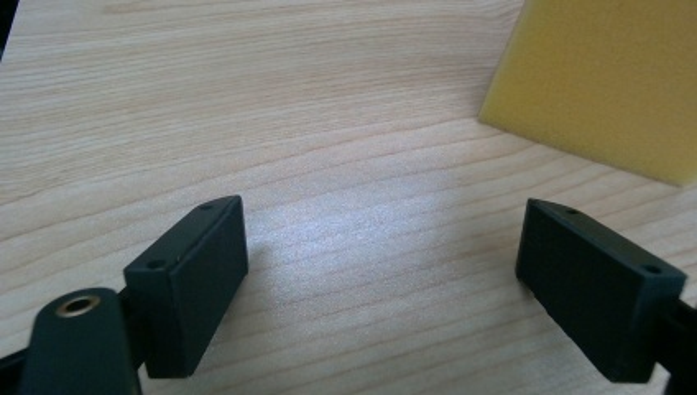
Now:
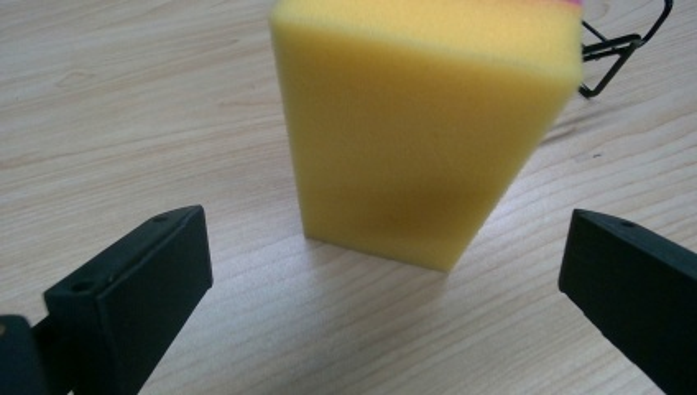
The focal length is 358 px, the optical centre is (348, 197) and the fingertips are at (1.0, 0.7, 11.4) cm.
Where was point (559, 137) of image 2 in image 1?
out of view
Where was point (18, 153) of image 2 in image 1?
[129, 1]
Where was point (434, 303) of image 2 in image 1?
[667, 223]
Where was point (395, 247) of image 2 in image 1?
[612, 150]
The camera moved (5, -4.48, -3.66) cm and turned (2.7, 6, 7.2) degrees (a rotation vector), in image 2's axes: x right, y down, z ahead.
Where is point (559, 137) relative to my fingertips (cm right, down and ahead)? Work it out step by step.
In image 1: out of view, so can't triangulate
Depth by eye ~ 21.0 cm
Right of the camera = (x - centre x) * depth / focal length = (559 - 348) * 21.0 / 358 = 12.4 cm
Down from the camera = (y - centre y) * depth / focal length = (137 - 197) * 21.0 / 358 = -3.5 cm
From the fingertips = (right, down, depth) - fingertips = (12.4, -3.5, 21.0) - (1.0, 0.7, 11.4) = (11.4, -4.2, 9.6) cm
Is that point where the fingertips would close? no
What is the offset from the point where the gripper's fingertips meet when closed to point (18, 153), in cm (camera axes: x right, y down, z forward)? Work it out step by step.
In image 1: (129, 1)
Lens distortion: small
Without the rotation = (129, 1) rotated by (-2.7, -6, -7.2) degrees = (56, 41)
Shift in y = 41 - 153 = -112 px
Pixels from centre = 41 - 197 = -156 px
Depth = (focal length * move down - pixels from centre * move ahead) / shift = (358 * (-4.48) - (-156) * (-3.66)) / (-112) = (-1603.84 - 570.96) / (-112) = -2174.8 / (-112) = 19.4 cm
Right of the camera ~ -18.1 cm
Down from the camera ~ -2.4 cm
From the fingertips = (right, down, depth) - fingertips = (-18.1, -2.4, 19.4) - (1.0, 0.7, 11.4) = (-19.1, -3.1, 8.0) cm
Is that point where the fingertips would close? no
